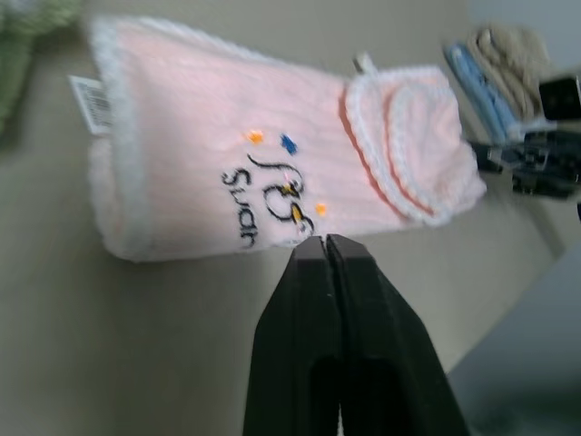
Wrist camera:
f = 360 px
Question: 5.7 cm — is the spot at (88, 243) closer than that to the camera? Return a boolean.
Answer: False

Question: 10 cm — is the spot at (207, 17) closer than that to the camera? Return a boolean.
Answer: False

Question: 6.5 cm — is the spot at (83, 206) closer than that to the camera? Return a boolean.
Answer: False

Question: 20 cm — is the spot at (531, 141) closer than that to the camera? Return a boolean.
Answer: False

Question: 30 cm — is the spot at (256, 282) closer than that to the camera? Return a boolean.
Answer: True

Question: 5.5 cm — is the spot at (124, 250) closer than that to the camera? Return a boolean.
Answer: False

